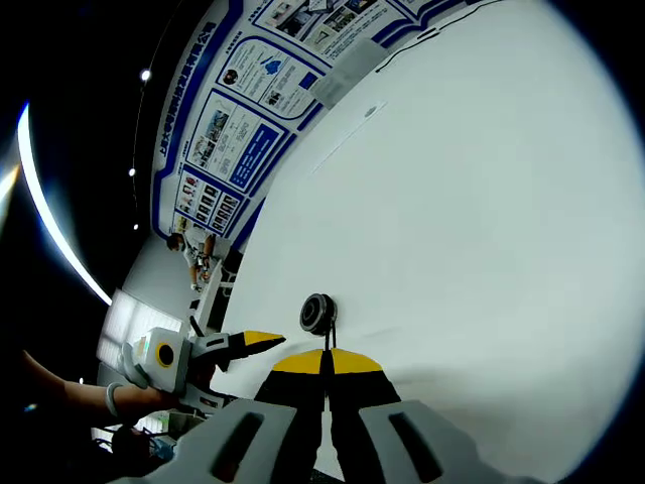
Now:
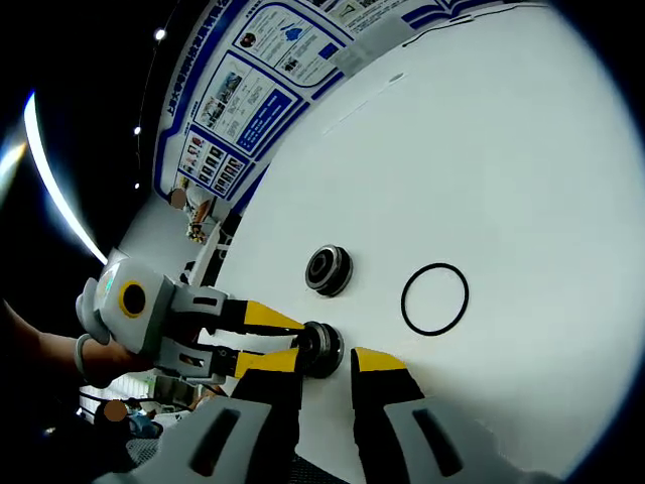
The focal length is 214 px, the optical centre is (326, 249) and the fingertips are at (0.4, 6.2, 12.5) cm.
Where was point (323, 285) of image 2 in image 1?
[313, 328]
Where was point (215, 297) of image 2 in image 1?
[221, 337]
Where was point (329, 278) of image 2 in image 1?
[318, 322]
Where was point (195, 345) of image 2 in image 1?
[210, 392]
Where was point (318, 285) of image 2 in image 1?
[310, 328]
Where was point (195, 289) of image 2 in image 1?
[205, 338]
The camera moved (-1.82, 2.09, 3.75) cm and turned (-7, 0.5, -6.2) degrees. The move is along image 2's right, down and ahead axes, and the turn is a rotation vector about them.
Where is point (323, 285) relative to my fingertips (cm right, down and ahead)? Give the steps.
Same point in image 1: (313, 328)
Lens distortion: small
With the camera's turn undone = (313, 328) rotated by (7, -0.5, 6.2) degrees = (305, 298)
Parallax in x = 305 - 323 = -18 px
Pixels from centre = 305 - 326 = -21 px
Depth = (focal length × move right - pixels from centre × move ahead) / parallax = (214 × (-1.82) - (-21) × 3.75) / (-18) = (-389.48 - (-78.75)) / (-18) = -310.73 / (-18) = 17.3 cm
Right of the camera = (x - centre x) × depth / focal length = (323 - 326) × 17.3 / 214 = -0.2 cm
Down from the camera = (y - centre y) × depth / focal length = (285 - 249) × 17.3 / 214 = 2.9 cm
From the fingertips = (right, down, depth) - fingertips = (-0.2, 2.9, 17.3) - (0.4, 6.2, 12.5) = (-0.6, -3.3, 4.8) cm
Between the fingers? no
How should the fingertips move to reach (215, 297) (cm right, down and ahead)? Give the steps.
Same point in image 1: (221, 337)
Lens distortion: too large to triangulate
Estimated depth ≈ 15.9 cm
Right of the camera ≈ -9.3 cm
Down from the camera ≈ 4.1 cm
From the fingertips = (right, down, depth) - fingertips = (-9.3, 4.1, 15.9) - (0.4, 6.2, 12.5) = (-9.7, -2.1, 3.4) cm
Between the fingers? no
